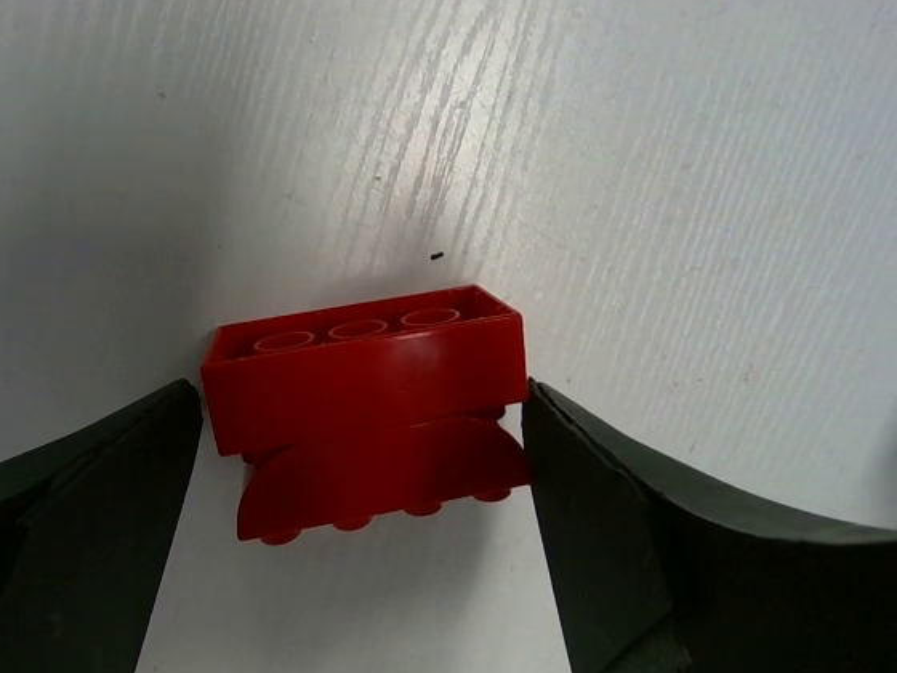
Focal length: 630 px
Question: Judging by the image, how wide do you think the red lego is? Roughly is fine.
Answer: 6 cm

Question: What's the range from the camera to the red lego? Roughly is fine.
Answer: 12 cm

